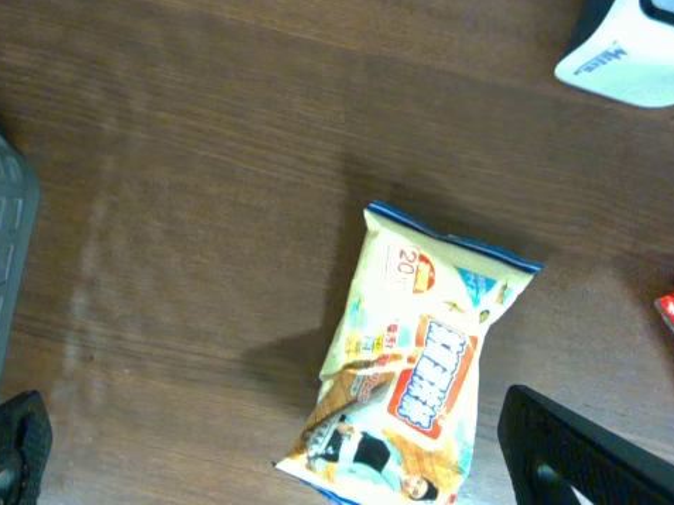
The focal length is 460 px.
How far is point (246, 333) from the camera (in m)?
0.359
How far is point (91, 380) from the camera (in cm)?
36.3
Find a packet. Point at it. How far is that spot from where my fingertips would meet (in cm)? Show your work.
Where the fingertips would meet: pixel (274, 413), depth ≈ 9.5 cm
Packet: pixel (382, 447), depth ≈ 31.2 cm
Forward = object depth - fingertip depth = 31.2 - 9.5 = 21.7 cm
Right of the fingertips ≈ 7.2 cm
Down from the fingertips ≈ 10.0 cm
Straight-line distance = √(forward² + right² + down²) = √(21.7² + 7.2² + 10.0²) = 25.0 cm
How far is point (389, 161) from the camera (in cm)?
34.8
